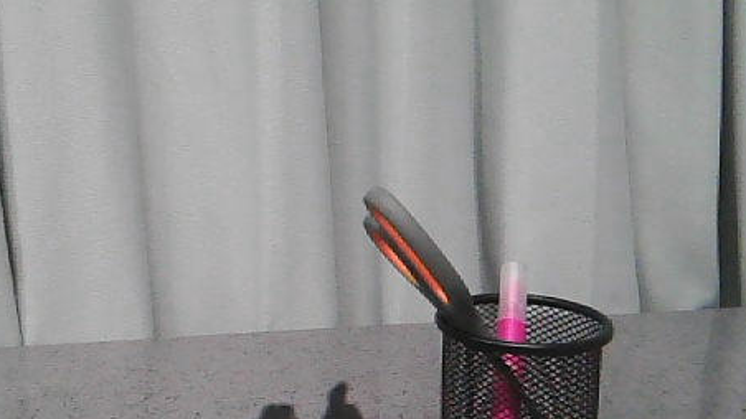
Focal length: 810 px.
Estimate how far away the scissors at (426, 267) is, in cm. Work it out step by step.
True span ≈ 8.9 cm
Edges: (364, 198), (484, 331)
Span in pixels = sqrt((484 - 364)^2 + (331 - 198)^2) = 179 px
Distance = focal length * true span / span in pixels = 810 * 8.9 / 179 = 40.3 cm
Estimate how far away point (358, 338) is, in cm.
68.0
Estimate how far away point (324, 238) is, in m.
0.690
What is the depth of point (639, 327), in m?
0.702
